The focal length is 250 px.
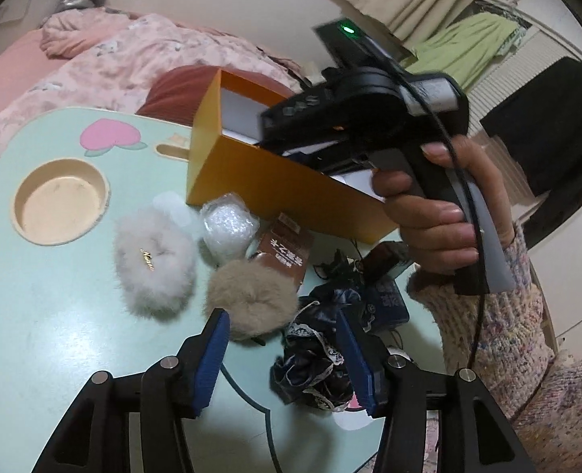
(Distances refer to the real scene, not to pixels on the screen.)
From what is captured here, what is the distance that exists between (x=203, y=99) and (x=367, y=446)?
342 millimetres

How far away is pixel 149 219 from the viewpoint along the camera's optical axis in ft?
0.389

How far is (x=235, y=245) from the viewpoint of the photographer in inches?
5.47

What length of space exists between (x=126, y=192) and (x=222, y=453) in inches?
6.90

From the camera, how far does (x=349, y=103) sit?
0.316 feet

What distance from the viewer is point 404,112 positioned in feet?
0.314

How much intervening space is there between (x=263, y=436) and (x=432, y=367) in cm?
23.9

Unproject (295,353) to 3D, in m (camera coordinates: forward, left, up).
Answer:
(0.130, -0.003, -0.065)

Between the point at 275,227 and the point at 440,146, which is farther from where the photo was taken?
the point at 275,227

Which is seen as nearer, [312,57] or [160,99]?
[160,99]

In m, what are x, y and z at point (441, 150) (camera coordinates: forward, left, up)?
(0.104, -0.076, 0.044)

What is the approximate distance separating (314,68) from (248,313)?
55.90 inches

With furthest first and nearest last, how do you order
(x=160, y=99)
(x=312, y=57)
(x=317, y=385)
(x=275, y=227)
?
(x=312, y=57)
(x=160, y=99)
(x=275, y=227)
(x=317, y=385)

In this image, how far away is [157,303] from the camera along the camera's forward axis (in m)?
0.107

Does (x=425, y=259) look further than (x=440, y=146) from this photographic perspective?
Yes

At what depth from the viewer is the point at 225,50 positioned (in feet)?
1.410

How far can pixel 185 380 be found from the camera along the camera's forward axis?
0.064 metres

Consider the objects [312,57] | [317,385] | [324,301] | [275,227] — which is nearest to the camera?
[317,385]

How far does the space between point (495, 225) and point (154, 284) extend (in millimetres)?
175

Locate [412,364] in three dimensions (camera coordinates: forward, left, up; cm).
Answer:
(6.8, -4.1, -4.2)

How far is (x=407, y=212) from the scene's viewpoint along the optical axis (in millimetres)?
121

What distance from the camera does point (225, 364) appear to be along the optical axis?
0.407 feet

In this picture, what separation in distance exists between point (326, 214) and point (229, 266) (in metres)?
0.115
